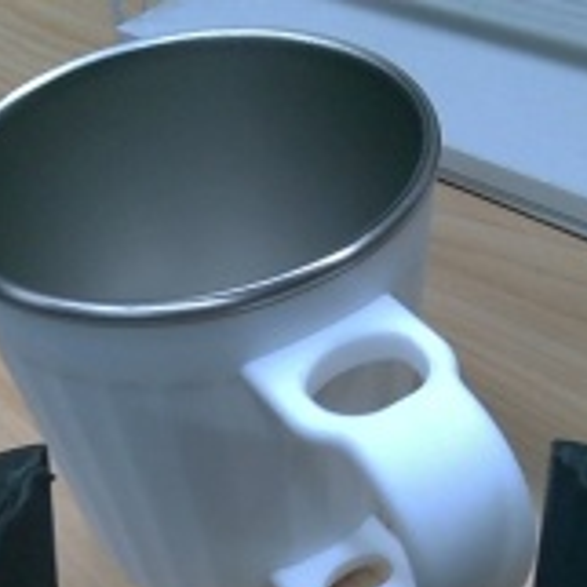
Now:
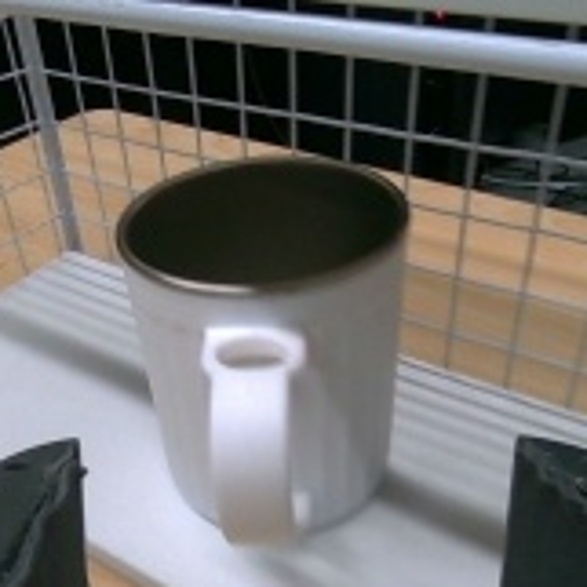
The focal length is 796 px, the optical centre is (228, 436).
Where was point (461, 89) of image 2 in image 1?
out of view
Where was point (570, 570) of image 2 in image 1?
on the gripper
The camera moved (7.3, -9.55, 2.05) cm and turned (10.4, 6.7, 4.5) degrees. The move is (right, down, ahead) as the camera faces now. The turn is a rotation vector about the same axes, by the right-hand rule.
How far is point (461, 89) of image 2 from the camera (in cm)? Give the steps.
In image 1: out of view, so can't triangulate
Depth ≈ 151.1 cm
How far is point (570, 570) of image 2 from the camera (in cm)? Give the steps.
In image 1: it moves with the camera, so can't triangulate
Depth ≈ 8.8 cm
